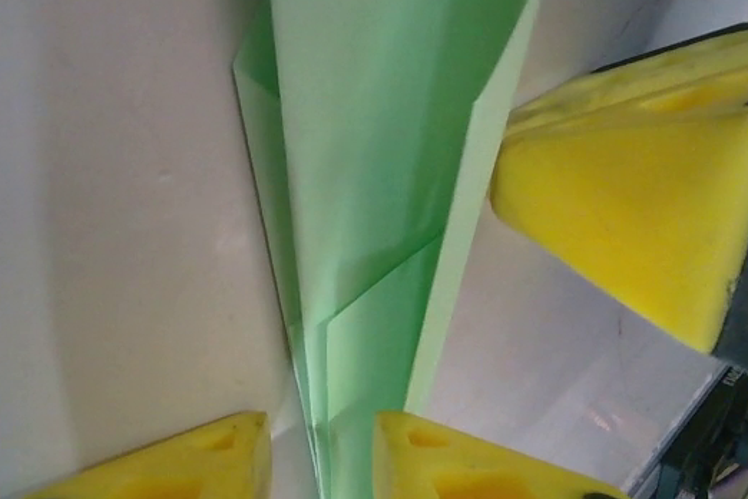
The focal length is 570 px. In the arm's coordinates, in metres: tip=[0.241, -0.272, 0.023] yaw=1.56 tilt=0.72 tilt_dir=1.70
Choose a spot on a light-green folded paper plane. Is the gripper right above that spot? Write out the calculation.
Light-green folded paper plane: at (383, 102)
Where the gripper would land: (303, 426)
Error right in the image ≈ 0.014 m
Error up in the image ≈ 0.054 m
Image right, in the arm's axes = (cos(yaw), sin(yaw)) = (cos(1.56), sin(1.56)) = (0.011, 1.000)
Image up, in the arm's axes = (-sin(yaw), cos(yaw)) = (-1.000, 0.011)
Move = error right · image right + error up · image up = 0.014 · (0.011, 1.000) + 0.054 · (-1.000, 0.011) = (-0.054, 0.015) m
Goal = tip + move = (0.241, -0.272) + (-0.054, 0.015) = (0.187, -0.257) m
Distance to move = √((-0.054)² + 0.015²) = 0.056 m
Lined up (within 0.02 m)? 0.056 ≥ 0.02, so no
